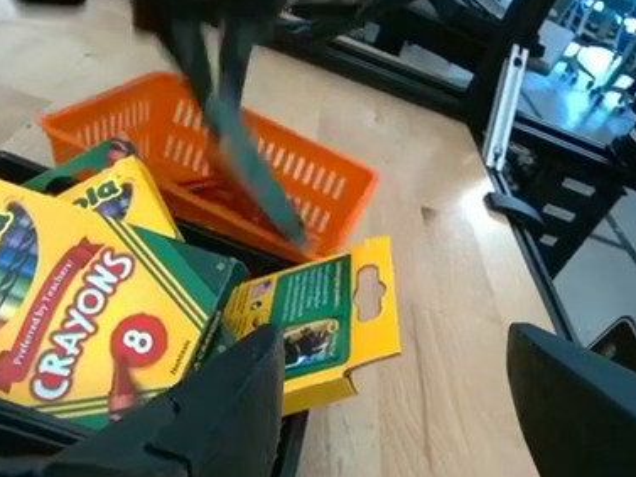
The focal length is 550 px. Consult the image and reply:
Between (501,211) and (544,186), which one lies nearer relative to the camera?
(501,211)

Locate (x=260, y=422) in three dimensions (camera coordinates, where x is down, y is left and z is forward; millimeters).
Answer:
(29, 9, 86)

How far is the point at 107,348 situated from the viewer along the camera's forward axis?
16.9cm

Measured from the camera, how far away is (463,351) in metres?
0.322

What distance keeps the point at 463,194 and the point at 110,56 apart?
33.2cm

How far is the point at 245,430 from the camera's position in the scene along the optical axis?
0.078m

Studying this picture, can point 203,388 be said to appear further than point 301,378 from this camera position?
No

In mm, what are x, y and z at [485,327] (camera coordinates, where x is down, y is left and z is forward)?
(58, -109, 349)

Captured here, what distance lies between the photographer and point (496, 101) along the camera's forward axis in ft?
2.022

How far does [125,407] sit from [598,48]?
465.0cm

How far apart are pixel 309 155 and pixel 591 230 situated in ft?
1.775

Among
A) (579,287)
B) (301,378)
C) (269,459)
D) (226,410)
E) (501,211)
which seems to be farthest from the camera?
(579,287)

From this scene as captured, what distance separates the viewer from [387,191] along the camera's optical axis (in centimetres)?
45.6

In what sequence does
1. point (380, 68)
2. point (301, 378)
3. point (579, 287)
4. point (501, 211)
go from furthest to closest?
point (579, 287), point (380, 68), point (501, 211), point (301, 378)

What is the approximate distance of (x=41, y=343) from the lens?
0.550ft

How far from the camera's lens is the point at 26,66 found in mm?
410

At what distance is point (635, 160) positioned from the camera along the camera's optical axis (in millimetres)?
694

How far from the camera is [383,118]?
0.590 metres

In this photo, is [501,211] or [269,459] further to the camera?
[501,211]

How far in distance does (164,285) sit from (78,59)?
341mm

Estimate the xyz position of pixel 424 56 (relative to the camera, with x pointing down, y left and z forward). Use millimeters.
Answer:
(-284, -167, 850)

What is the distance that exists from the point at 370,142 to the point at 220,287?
14.38 inches

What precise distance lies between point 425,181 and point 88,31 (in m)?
0.331
